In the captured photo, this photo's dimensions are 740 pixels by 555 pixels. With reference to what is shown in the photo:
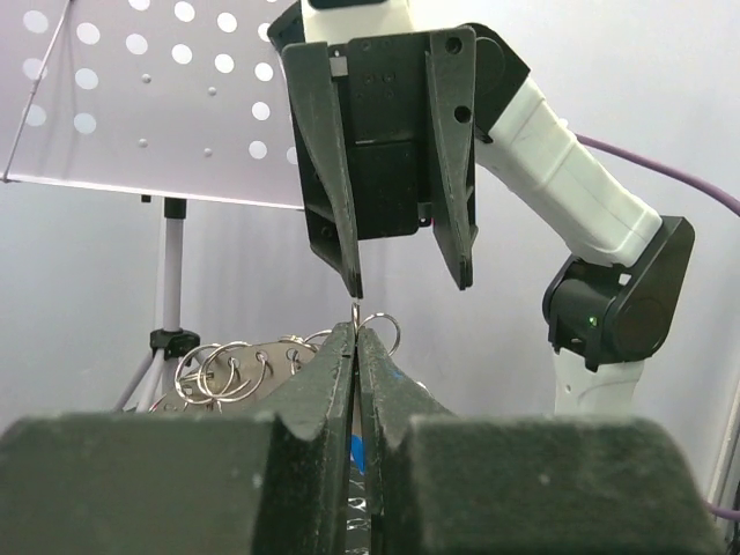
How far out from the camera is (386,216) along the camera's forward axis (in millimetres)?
247

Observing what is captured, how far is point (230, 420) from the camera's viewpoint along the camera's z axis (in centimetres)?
3.4

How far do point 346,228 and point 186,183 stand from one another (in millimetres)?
359

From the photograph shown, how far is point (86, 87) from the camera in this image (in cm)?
44.4

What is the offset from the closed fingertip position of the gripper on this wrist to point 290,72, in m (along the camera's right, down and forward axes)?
(-0.030, -0.114, 0.056)

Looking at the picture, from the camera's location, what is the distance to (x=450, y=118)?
0.20 metres

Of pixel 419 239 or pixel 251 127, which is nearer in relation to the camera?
pixel 251 127

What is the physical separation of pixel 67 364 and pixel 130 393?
229 mm

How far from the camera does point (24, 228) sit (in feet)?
2.12

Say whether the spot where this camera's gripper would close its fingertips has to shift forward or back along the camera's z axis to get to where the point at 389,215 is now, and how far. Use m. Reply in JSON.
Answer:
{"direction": "forward", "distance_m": 0.098}

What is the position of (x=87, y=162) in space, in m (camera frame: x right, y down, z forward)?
(-0.275, -0.119, 0.450)

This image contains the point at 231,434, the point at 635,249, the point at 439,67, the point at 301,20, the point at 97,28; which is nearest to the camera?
the point at 231,434

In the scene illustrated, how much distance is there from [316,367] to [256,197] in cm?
43.5

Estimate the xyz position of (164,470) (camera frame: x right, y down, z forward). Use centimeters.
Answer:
(-1.4, 1.3, 3.1)

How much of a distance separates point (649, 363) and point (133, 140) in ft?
2.56

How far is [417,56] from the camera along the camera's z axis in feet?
0.71

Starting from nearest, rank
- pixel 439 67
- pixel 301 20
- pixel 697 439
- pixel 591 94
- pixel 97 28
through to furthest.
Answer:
pixel 439 67
pixel 301 20
pixel 97 28
pixel 591 94
pixel 697 439

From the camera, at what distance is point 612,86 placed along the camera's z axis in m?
0.65

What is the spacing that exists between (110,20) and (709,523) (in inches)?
22.30

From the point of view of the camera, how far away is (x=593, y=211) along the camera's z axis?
0.36 metres

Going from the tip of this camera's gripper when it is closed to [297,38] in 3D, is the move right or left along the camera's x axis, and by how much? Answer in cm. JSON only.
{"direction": "left", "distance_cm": 3.7}

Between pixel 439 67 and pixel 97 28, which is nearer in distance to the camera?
pixel 439 67

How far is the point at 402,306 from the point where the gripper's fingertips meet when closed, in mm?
633

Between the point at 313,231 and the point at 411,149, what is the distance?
0.07 m

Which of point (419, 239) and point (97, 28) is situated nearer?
point (97, 28)

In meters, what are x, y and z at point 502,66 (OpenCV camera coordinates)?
(0.093, -0.142, 0.296)

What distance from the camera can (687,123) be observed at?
0.64m
